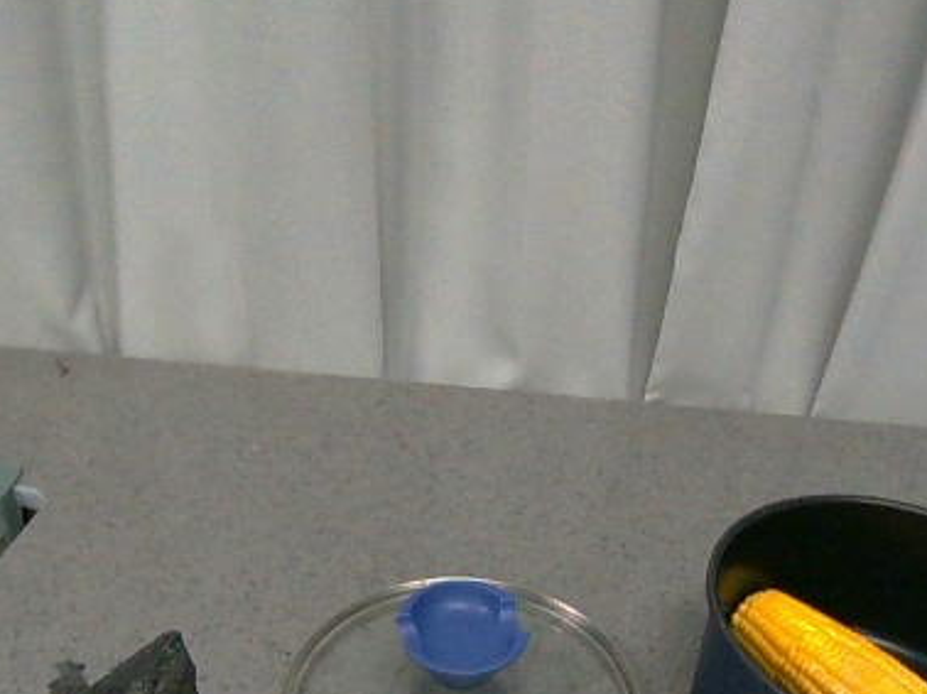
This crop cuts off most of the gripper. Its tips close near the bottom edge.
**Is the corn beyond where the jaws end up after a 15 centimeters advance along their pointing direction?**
Yes.

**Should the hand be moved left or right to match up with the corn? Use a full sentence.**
Measured against the claw, the corn lies right.

